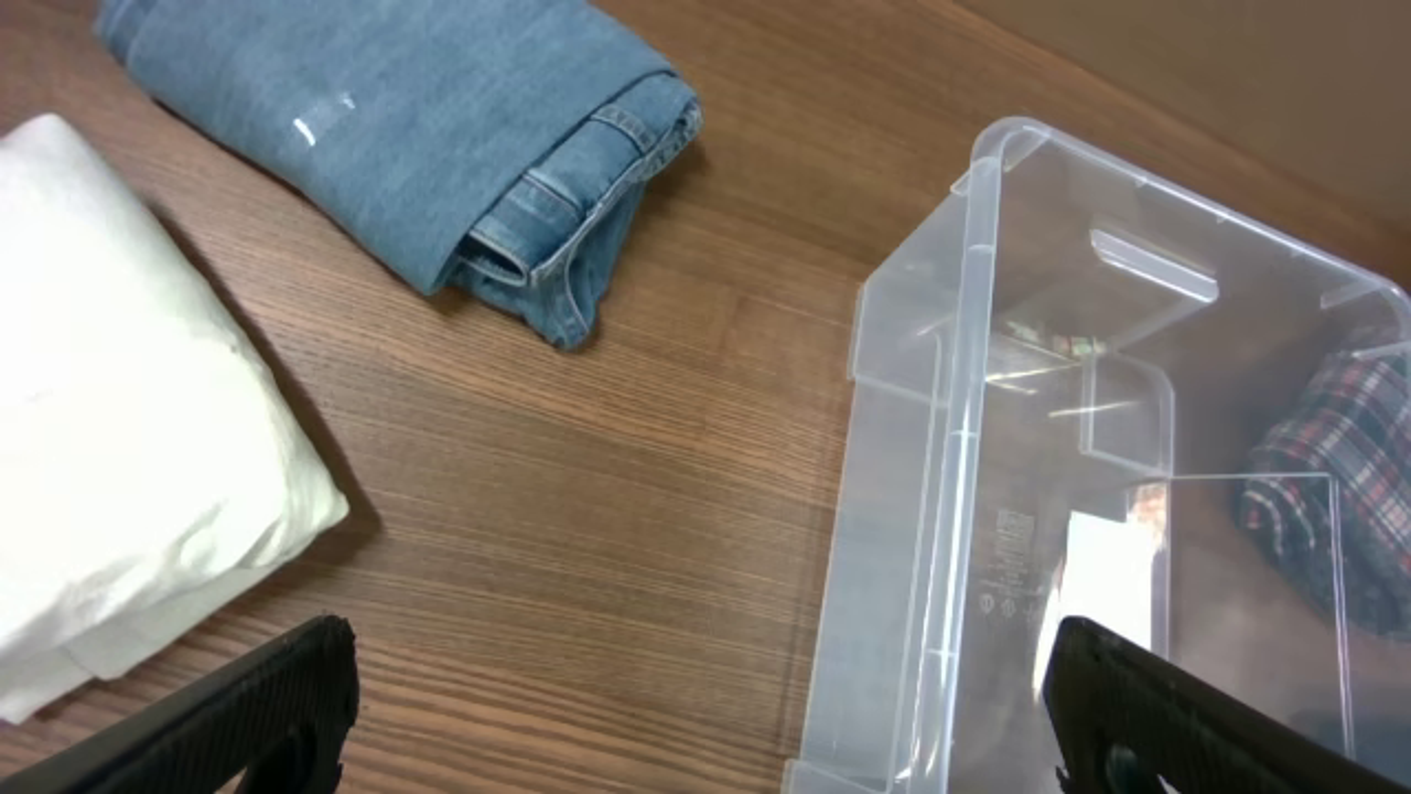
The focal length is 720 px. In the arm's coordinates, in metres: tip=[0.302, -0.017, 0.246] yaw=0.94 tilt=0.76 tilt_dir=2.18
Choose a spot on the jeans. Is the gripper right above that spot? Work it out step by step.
Jeans: pixel (472, 122)
Where the gripper would land: (536, 603)
Offset right in the image ≈ -0.049 m
Offset up in the image ≈ 0.213 m
Image right, in the arm's axes = (cos(yaw), sin(yaw)) = (cos(0.94), sin(0.94)) = (0.590, 0.808)
Image up, in the arm's axes = (-sin(yaw), cos(yaw)) = (-0.808, 0.590)
Move = offset right × image right + offset up × image up = -0.049 × (0.590, 0.808) + 0.213 × (-0.808, 0.590) = (-0.201, 0.086) m
New position = tip + move = (0.302, -0.017) + (-0.201, 0.086) = (0.101, 0.069) m
Length of the move = √((-0.201)² + 0.086²) = 0.219 m
Lined up (within 0.02 m)? 0.219 ≥ 0.02, so no
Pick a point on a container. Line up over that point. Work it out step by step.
Container: pixel (1099, 329)
Where the gripper would land: (536, 603)
Offset right in the image ≈ 0.326 m
Offset up in the image ≈ 0.165 m
Image right, in the arm's axes = (cos(yaw), sin(yaw)) = (cos(0.94), sin(0.94)) = (0.590, 0.808)
Image up, in the arm's axes = (-sin(yaw), cos(yaw)) = (-0.808, 0.590)
Move = offset right × image right + offset up × image up = 0.326 × (0.590, 0.808) + 0.165 × (-0.808, 0.590) = (0.059, 0.361) m
New position = tip + move = (0.302, -0.017) + (0.059, 0.361) = (0.361, 0.344) m
Length of the move = √(0.059² + 0.361²) = 0.366 m
Lined up already (within 0.02 m)? 0.366 ≥ 0.02, so no
